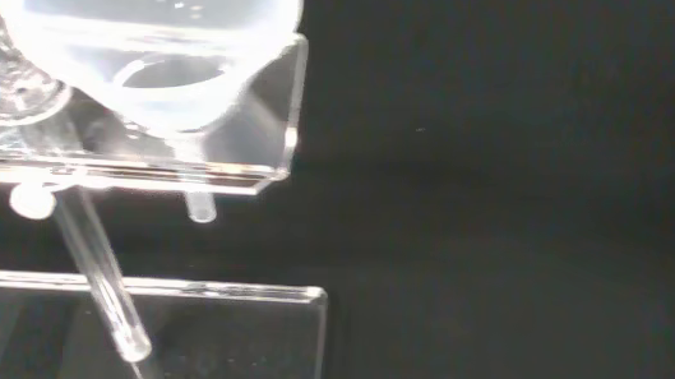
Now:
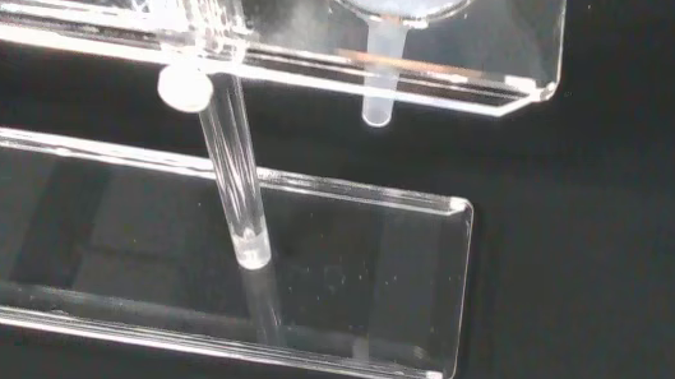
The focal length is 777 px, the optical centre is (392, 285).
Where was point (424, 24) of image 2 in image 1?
[202, 134]
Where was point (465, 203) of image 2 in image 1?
[319, 291]
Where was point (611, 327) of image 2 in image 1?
out of view
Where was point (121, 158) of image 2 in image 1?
[21, 282]
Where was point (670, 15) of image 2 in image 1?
[487, 131]
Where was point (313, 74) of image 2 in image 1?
[122, 177]
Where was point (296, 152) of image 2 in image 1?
[175, 263]
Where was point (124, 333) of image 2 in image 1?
out of view
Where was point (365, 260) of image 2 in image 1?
[235, 346]
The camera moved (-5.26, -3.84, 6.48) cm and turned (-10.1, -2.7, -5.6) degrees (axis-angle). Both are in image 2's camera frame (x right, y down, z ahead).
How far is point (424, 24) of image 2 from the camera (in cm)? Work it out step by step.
In image 1: (202, 134)
Lens distortion: small
With the camera's turn undone = (202, 134) rotated by (10.1, 2.7, 5.6) degrees = (254, -29)
Disparity in x = 254 - 424 = -170 px
Pixels from centre = 254 - 392 = -138 px
Depth = (focal length · move right - pixels from centre · move ahead) / disparity = (777 · (-5.26) - (-138) · 6.48) / (-170) = (-4087.02 - (-894.24)) / (-170) = -3192.78 / (-170) = 18.8 cm
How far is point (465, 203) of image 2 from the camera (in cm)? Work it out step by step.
In image 1: (319, 291)
Lens distortion: small
With the camera's turn undone = (319, 291) rotated by (10.1, 2.7, 5.6) degrees = (362, 148)
Disparity in x = 362 - 465 = -103 px
Pixels from centre = 362 - 392 = -30 px
Depth = (focal length · move right - pixels from centre · move ahead) / disparity = (777 · (-5.26) - (-30) · 6.48) / (-103) = (-4087.02 - (-194.4)) / (-103) = -3892.62 / (-103) = 37.8 cm
